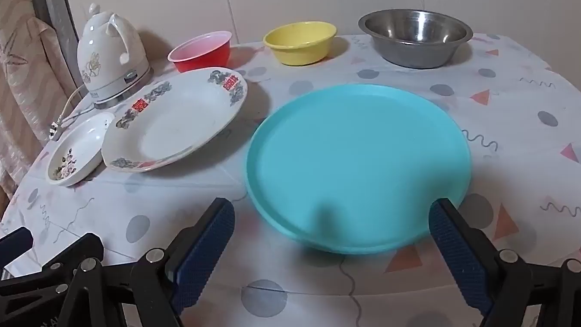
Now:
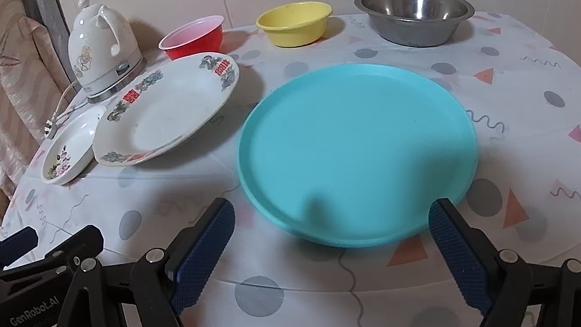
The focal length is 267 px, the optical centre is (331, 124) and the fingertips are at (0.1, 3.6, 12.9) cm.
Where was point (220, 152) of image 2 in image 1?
[228, 163]
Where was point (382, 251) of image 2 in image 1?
[380, 258]
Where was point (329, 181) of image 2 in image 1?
[333, 192]
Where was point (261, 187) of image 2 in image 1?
[268, 197]
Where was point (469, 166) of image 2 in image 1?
[463, 182]
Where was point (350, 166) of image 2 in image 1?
[353, 179]
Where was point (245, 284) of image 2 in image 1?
[250, 287]
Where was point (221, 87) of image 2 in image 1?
[229, 101]
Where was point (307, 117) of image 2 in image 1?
[312, 134]
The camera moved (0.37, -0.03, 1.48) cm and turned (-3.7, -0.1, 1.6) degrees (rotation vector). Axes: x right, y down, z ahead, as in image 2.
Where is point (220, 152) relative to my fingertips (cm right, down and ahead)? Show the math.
Match in image 1: (228, 163)
Lens distortion: too large to triangulate
Depth by eye ≈ 22.8 cm
Right of the camera ≈ -10.1 cm
Down from the camera ≈ 2.6 cm
From the fingertips = (right, down, depth) - fingertips = (-10.1, 2.6, 22.8) - (0.1, 3.6, 12.9) = (-10.2, -1.0, 9.9) cm
Between the fingers? no
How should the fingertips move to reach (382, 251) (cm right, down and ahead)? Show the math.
Match in image 1: (380, 258)
Lens distortion: too large to triangulate
Depth by eye ≈ 14.9 cm
Right of the camera ≈ 3.2 cm
Down from the camera ≈ 7.9 cm
From the fingertips = (right, down, depth) - fingertips = (3.2, 7.9, 14.9) - (0.1, 3.6, 12.9) = (3.1, 4.3, 2.0) cm
Between the fingers? no
